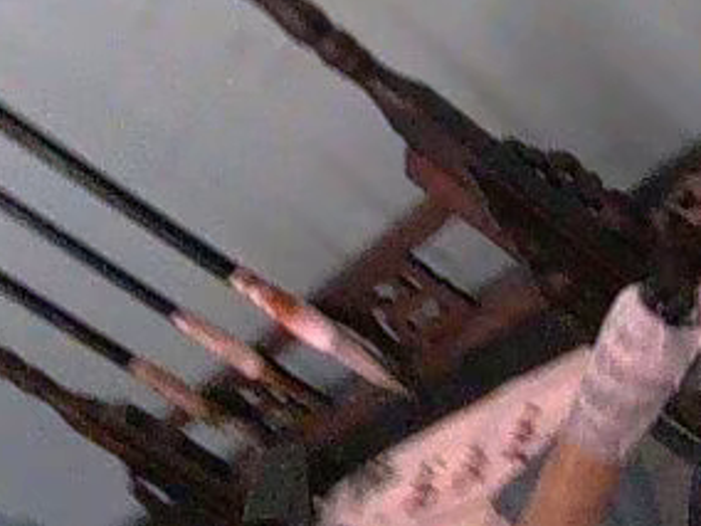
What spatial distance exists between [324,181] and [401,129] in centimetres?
19.7

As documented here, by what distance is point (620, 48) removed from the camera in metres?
0.391

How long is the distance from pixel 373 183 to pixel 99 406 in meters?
0.165

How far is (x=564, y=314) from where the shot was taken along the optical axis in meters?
0.301

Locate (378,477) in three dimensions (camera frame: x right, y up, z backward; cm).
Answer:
(1.5, -10.2, -48.1)

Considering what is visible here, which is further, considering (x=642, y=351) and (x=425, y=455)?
(x=425, y=455)

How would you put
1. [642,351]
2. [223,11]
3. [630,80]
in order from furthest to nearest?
1. [223,11]
2. [630,80]
3. [642,351]

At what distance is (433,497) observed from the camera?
0.429 m

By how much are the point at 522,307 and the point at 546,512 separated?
167 mm

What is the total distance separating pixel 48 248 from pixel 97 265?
0.237 metres

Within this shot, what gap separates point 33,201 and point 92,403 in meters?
0.155

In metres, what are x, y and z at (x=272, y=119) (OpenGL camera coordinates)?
(-0.037, 0.070, -0.476)

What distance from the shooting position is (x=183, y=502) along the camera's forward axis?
0.479 metres

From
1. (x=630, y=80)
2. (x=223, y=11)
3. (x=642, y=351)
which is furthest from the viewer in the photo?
(x=223, y=11)

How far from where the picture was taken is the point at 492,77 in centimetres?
42.2

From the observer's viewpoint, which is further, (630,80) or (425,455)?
(425,455)

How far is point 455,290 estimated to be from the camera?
35.5 centimetres

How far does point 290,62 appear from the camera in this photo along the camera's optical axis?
0.448 m

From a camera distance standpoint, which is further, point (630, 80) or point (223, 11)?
point (223, 11)

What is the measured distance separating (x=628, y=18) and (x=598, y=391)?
264 mm

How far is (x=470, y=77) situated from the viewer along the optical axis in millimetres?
425

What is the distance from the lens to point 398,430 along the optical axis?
490mm

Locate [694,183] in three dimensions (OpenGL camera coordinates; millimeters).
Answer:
(141, 32, -386)
